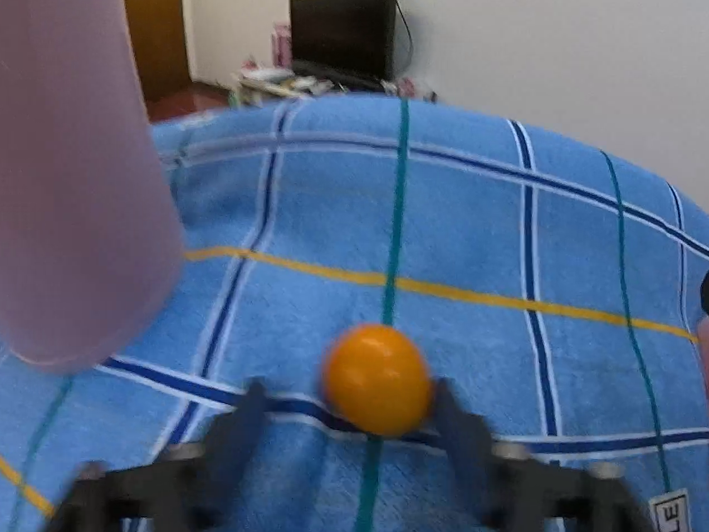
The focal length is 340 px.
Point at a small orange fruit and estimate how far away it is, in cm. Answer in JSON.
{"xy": [377, 379], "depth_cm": 10.8}
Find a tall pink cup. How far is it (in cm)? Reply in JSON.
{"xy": [71, 273], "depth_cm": 10.5}
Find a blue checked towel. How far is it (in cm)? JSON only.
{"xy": [519, 251], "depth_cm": 17.5}
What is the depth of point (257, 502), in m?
0.10
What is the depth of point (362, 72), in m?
1.38
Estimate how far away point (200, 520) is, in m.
0.06
